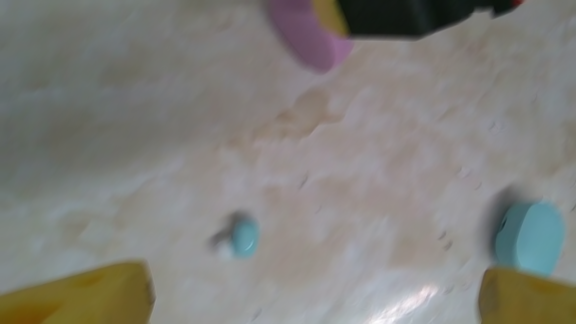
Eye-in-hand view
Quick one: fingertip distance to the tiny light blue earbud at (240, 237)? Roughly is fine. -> approx. 14 centimeters
